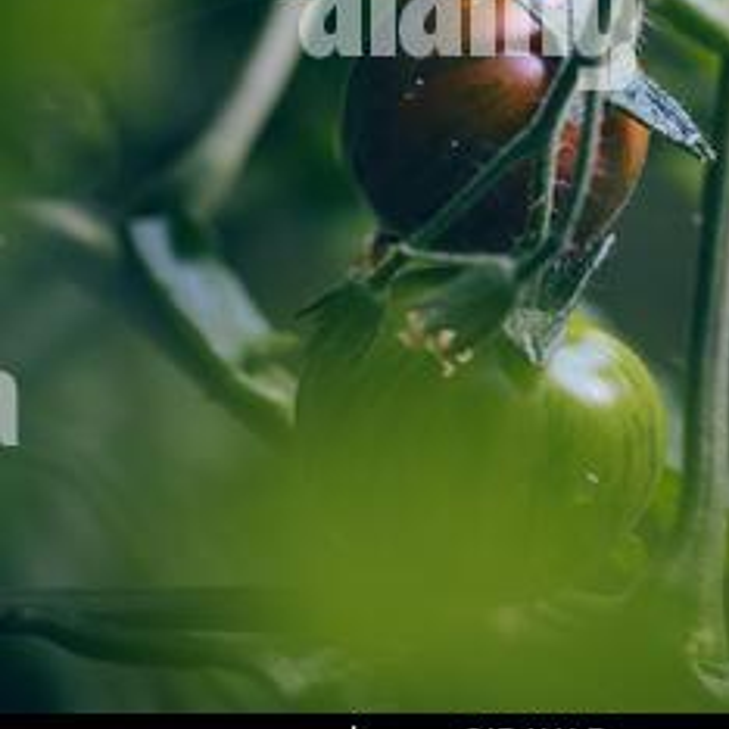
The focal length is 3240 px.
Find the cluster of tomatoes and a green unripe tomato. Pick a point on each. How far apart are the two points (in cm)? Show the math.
Cluster of tomatoes: pixel (434, 119), depth: about 38.9 cm
Green unripe tomato: pixel (468, 475), depth: about 37.5 cm
Difference in the image plane: about 4.1 cm
Depth difference = 38.9 - 37.5 = 1.4 cm
Total distance = sqrt(difference in the image plane^2 + depth difference^2) = sqrt(4.1^2 + 1.4^2) = 4.3 cm
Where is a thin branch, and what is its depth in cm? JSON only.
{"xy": [727, 260], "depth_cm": 39.8}
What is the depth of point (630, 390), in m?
0.39
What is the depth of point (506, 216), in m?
0.38
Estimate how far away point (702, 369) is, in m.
0.40
